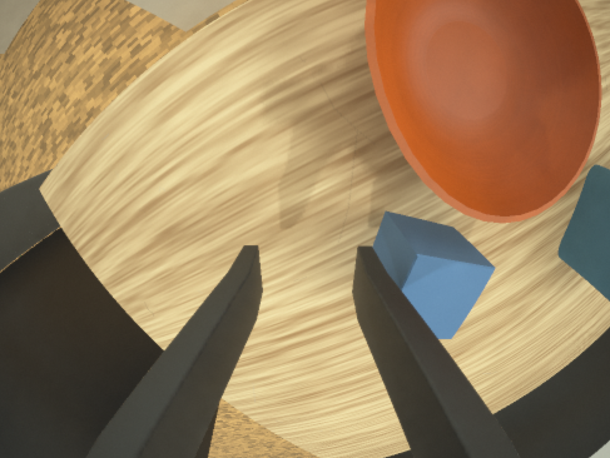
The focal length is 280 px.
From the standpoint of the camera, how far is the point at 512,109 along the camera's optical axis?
10.9cm

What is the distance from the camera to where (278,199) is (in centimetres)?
13.6

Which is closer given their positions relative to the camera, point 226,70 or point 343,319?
point 226,70

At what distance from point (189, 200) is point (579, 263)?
0.881 ft

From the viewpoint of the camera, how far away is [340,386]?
0.680ft

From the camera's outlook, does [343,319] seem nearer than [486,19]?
No

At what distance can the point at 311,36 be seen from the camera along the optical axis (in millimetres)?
102

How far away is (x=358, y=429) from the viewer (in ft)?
0.835

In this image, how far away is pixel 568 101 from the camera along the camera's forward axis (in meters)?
0.085

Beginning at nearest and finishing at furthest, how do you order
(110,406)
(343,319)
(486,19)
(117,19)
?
(486,19), (343,319), (110,406), (117,19)

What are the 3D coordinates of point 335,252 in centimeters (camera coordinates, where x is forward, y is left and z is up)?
(14.9, -1.6, -1.3)

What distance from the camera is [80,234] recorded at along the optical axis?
0.143 m

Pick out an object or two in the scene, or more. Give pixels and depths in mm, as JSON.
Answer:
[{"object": "bowl", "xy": [482, 66], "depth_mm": 101}, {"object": "bin", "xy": [596, 234], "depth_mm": 117}, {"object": "cube", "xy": [432, 269], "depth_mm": 101}]

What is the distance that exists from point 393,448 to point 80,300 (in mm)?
576

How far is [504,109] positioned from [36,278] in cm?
60.8

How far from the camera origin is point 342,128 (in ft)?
0.396

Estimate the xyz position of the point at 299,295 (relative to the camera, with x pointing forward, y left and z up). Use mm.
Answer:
(162, 3, -40)

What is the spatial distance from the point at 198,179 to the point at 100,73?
3.338 feet
